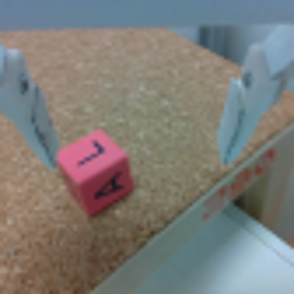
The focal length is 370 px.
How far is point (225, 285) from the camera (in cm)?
31.7
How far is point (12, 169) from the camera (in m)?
0.275
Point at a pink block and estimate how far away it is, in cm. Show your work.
Pixel: (92, 169)
Edges: (77, 140), (115, 199)
Span in pixels = √((115 - 77)² + (199 - 140)²) = 70 px
Physical span ≈ 4.6 cm
Distance from the camera = focal length · physical span / span in pixels = 370 · 4.6 / 70 = 24.3 cm
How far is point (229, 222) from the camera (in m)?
0.357
